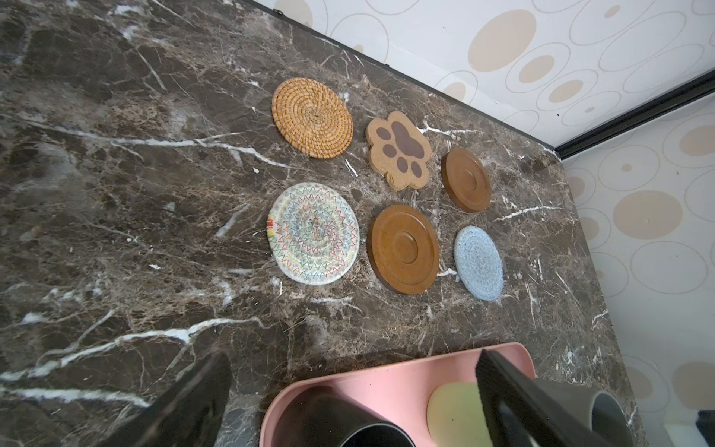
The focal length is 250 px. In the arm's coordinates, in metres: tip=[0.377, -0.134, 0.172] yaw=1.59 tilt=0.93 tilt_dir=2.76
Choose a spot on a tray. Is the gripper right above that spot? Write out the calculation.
Tray: at (393, 388)
Where the gripper would land: (270, 345)
Gap right in the image ≈ 0.133 m
Gap up in the image ≈ -0.046 m
Image right, in the arm's axes = (cos(yaw), sin(yaw)) = (cos(1.59), sin(1.59)) = (-0.019, 1.000)
Image up, in the arm's axes = (-sin(yaw), cos(yaw)) = (-1.000, -0.019)
Move = gap right × image right + gap up × image up = 0.133 × (-0.019, 1.000) + (-0.046) × (-1.000, -0.019) = (0.043, 0.134) m
Goal = tip + move = (0.377, -0.134) + (0.043, 0.134) = (0.420, 0.000) m
Length of the move = √(0.043² + 0.134²) = 0.141 m
Lined up (within 0.02 m)? 0.141 ≥ 0.02, so no
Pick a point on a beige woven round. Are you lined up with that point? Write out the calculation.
Beige woven round: at (311, 115)
Where the gripper would land: (270, 345)
Gap right in the image ≈ 0.021 m
Gap up in the image ≈ 0.244 m
Image right, in the arm's axes = (cos(yaw), sin(yaw)) = (cos(1.59), sin(1.59)) = (-0.019, 1.000)
Image up, in the arm's axes = (-sin(yaw), cos(yaw)) = (-1.000, -0.019)
Move = gap right × image right + gap up × image up = 0.021 × (-0.019, 1.000) + 0.244 × (-1.000, -0.019) = (-0.244, 0.016) m
Goal = tip + move = (0.377, -0.134) + (-0.244, 0.016) = (0.133, -0.118) m
Length of the move = √((-0.244)² + 0.016²) = 0.245 m
Lined up (within 0.02 m)? 0.245 ≥ 0.02, so no
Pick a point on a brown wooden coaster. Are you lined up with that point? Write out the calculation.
Brown wooden coaster: at (403, 249)
Where the gripper would land: (270, 345)
Gap right in the image ≈ 0.154 m
Gap up in the image ≈ 0.100 m
Image right, in the arm's axes = (cos(yaw), sin(yaw)) = (cos(1.59), sin(1.59)) = (-0.019, 1.000)
Image up, in the arm's axes = (-sin(yaw), cos(yaw)) = (-1.000, -0.019)
Move = gap right × image right + gap up × image up = 0.154 × (-0.019, 1.000) + 0.100 × (-1.000, -0.019) = (-0.103, 0.152) m
Goal = tip + move = (0.377, -0.134) + (-0.103, 0.152) = (0.274, 0.018) m
Length of the move = √((-0.103)² + 0.152²) = 0.184 m
Lined up (within 0.02 m)? 0.184 ≥ 0.02, so no
